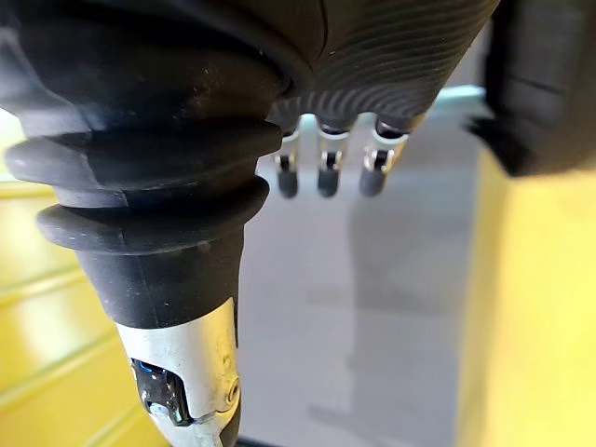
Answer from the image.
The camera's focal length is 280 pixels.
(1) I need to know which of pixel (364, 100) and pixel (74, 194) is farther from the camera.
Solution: pixel (364, 100)
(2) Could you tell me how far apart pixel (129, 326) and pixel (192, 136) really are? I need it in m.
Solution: 0.055 meters
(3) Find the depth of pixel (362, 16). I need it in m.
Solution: 0.062 meters
